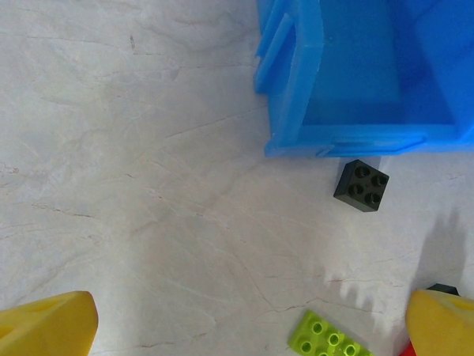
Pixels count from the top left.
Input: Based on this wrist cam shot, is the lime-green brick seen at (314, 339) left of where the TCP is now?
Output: No
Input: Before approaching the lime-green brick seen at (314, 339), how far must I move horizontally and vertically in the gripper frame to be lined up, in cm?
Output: Go 5.0 cm to the right and 13.0 cm down.
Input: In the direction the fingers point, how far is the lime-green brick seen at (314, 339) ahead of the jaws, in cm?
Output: 9.2 cm or so.
